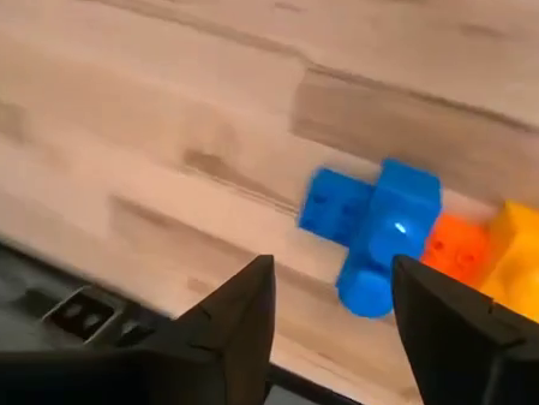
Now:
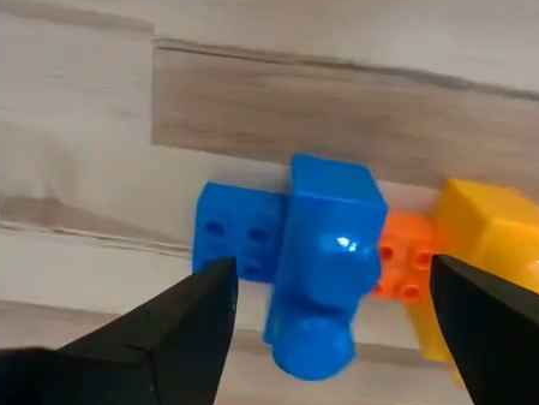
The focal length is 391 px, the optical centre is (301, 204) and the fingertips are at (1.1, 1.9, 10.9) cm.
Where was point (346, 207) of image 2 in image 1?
[410, 203]
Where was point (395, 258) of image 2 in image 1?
[446, 252]
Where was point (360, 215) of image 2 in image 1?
[418, 211]
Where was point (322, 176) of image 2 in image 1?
[401, 177]
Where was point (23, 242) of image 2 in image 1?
[193, 183]
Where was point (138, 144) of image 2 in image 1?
[278, 132]
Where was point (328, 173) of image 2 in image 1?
[406, 177]
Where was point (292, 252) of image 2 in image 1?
[367, 228]
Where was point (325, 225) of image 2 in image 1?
[392, 212]
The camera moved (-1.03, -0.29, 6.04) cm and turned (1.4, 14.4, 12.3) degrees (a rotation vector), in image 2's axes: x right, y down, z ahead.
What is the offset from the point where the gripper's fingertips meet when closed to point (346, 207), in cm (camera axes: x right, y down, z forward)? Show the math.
Same point in image 1: (410, 203)
Lens distortion: small
With the camera's turn undone = (410, 203) rotated by (-1.4, -14.4, -12.3) degrees = (308, 200)
Shift in x = 308 - 346 = -38 px
Pixels from centre = 308 - 301 = 7 px
Depth = (focal length * move right - pixels from centre * move ahead) / shift = (391 * (-1.03) - 7 * 6.04) / (-38) = (-402.73 - 42.28) / (-38) = -445.01 / (-38) = 11.7 cm
Right of the camera = (x - centre x) * depth / focal length = (346 - 301) * 11.7 / 391 = 1.3 cm
Down from the camera = (y - centre y) * depth / focal length = (207 - 204) * 11.7 / 391 = 0.1 cm
Offset = (right, down, depth) - fingertips = (1.3, 0.1, 11.7) - (1.1, 1.9, 10.9) = (0.2, -1.8, 0.8) cm
Between the fingers? maybe
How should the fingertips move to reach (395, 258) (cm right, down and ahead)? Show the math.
Same point in image 1: (446, 252)
Lens distortion: small
With the camera's turn undone = (446, 252) rotated by (-1.4, -14.4, -12.3) degrees = (350, 238)
Shift in x = 350 - 395 = -45 px
Pixels from centre = 350 - 301 = 49 px
Depth = (focal length * move right - pixels from centre * move ahead) / shift = (391 * (-1.03) - 49 * 6.04) / (-45) = (-402.73 - 295.96) / (-45) = -698.69 / (-45) = 15.5 cm
Right of the camera = (x - centre x) * depth / focal length = (395 - 301) * 15.5 / 391 = 3.7 cm
Down from the camera = (y - centre y) * depth / focal length = (258 - 204) * 15.5 / 391 = 2.1 cm
Offset = (right, down, depth) - fingertips = (3.7, 2.1, 15.5) - (1.1, 1.9, 10.9) = (2.6, 0.2, 4.6) cm
Between the fingers? no
